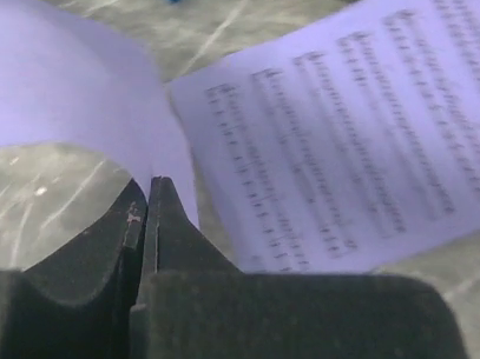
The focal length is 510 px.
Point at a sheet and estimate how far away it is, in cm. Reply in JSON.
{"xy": [383, 130], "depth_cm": 42.6}
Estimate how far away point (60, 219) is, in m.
0.433
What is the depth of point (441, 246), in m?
0.395
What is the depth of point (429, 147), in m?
0.418
